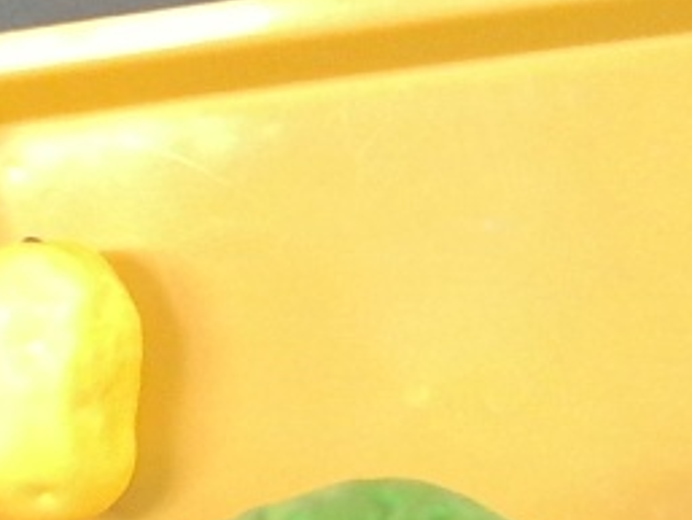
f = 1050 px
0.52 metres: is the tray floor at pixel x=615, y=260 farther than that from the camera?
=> no
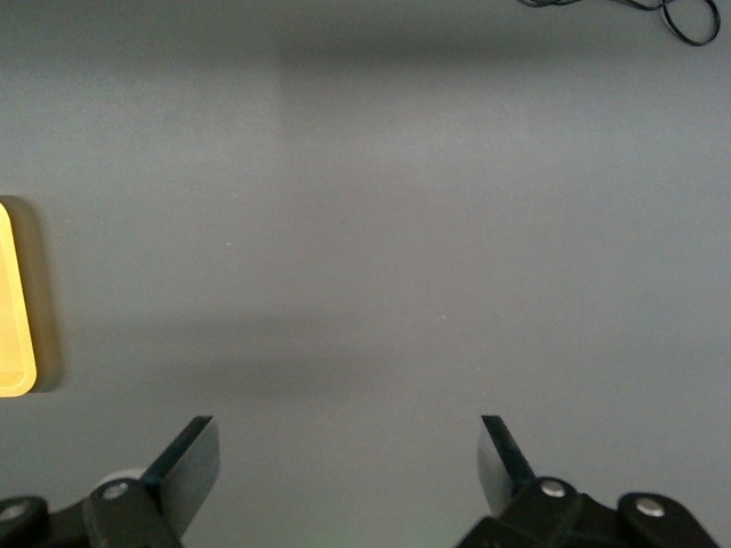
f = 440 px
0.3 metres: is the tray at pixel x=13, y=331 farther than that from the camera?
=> yes
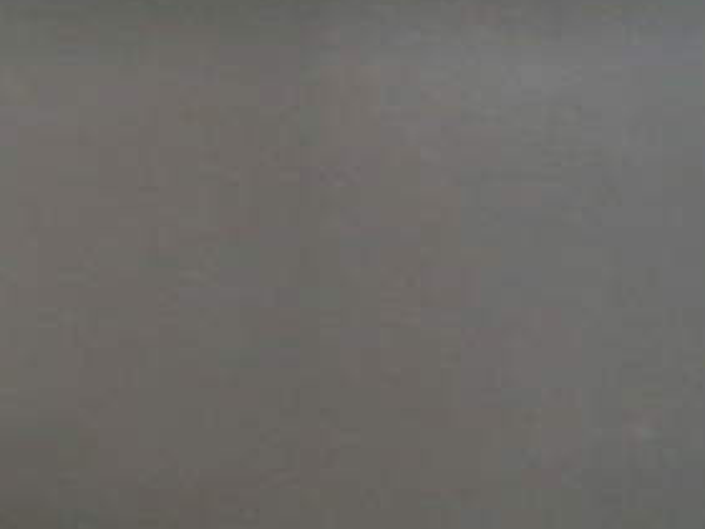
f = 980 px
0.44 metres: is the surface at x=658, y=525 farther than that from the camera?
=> yes
